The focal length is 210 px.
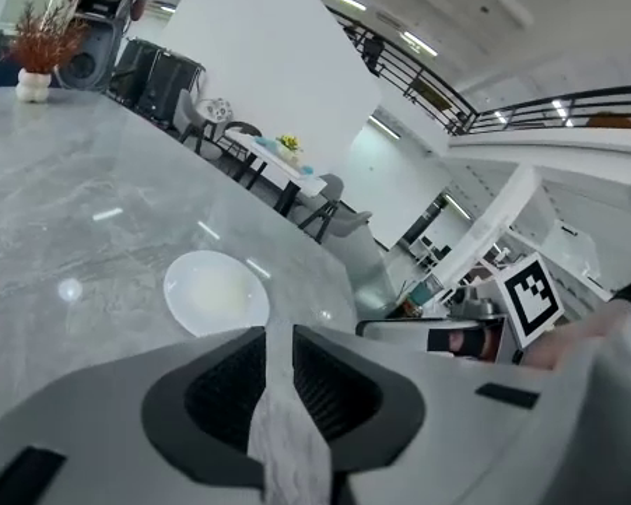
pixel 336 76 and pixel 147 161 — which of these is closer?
pixel 147 161

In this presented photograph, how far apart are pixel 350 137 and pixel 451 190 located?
403.5 cm

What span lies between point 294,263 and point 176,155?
0.455 m

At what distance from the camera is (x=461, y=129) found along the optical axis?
3.836 metres

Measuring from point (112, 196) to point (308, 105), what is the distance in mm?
3120

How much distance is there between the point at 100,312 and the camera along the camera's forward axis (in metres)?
0.150

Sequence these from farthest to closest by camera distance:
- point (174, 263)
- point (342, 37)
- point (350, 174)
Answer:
point (350, 174), point (342, 37), point (174, 263)

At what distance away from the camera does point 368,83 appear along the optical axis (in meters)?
2.460

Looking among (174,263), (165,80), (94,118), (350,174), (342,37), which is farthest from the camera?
(350,174)

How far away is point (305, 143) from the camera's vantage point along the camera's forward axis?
2873 millimetres

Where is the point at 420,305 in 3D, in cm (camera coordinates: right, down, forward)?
(113.2, 58.3, 223.7)

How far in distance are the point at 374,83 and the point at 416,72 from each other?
2102 mm

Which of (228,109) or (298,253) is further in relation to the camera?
(228,109)

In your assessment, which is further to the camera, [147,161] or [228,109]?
[228,109]

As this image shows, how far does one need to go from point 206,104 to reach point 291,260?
128.04 inches

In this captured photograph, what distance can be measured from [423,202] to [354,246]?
3021mm

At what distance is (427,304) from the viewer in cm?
227.3

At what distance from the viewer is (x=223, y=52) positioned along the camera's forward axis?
2126 millimetres

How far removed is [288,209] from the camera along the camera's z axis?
1716 millimetres

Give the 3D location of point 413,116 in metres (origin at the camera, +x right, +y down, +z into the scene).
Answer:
(2.132, -2.699, 3.739)

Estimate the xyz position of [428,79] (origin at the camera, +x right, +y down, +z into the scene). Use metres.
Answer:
(2.642, -3.594, 3.514)

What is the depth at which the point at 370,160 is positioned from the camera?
485.4cm

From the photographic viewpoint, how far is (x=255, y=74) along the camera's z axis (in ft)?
7.665
